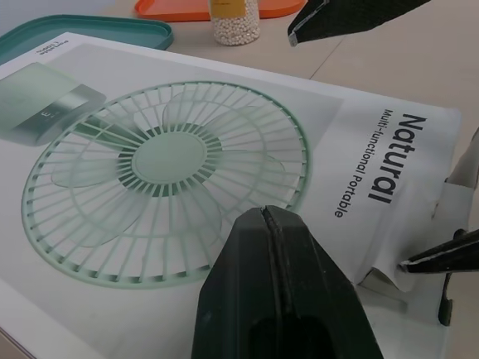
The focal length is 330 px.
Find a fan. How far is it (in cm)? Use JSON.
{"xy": [136, 196], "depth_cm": 12.0}
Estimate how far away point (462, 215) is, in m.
0.105
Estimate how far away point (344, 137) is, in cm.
13.1
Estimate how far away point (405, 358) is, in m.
0.081
